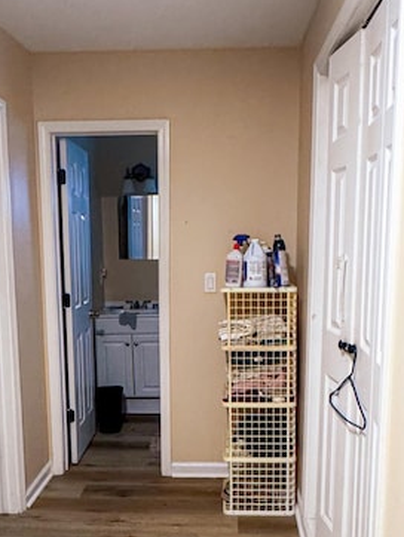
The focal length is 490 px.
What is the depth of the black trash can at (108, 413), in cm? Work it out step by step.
Edge pixels: (110, 385), (110, 434)
Actual size: about 36.8 cm
Size in the image = 434 - 385 = 49 px
Distance from the camera = focal length * actual size / size in the image = 490 * 36.8 / 49 = 368.0 cm
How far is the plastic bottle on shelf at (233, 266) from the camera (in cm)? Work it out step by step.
Edge pixels: (235, 237), (233, 288)
Actual size: about 25.9 cm
Size in the image = sqrt((235 - 233)^2 + (288 - 237)^2) = 51 px
Distance from the camera = focal length * actual size / size in the image = 490 * 25.9 / 51 = 248.8 cm
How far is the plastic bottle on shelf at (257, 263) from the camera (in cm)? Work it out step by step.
Edge pixels: (255, 238), (256, 288)
Actual size: about 25.6 cm
Size in the image = sqrt((256 - 255)^2 + (288 - 238)^2) = 50 px
Distance from the camera = focal length * actual size / size in the image = 490 * 25.6 / 50 = 250.9 cm
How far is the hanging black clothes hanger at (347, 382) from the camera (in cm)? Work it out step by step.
Edge pixels: (340, 339), (354, 431)
Actual size: about 31.6 cm
Size in the image = sqrt((354 - 340)^2 + (431 - 339)^2) = 93 px
Distance from the camera = focal length * actual size / size in the image = 490 * 31.6 / 93 = 166.5 cm
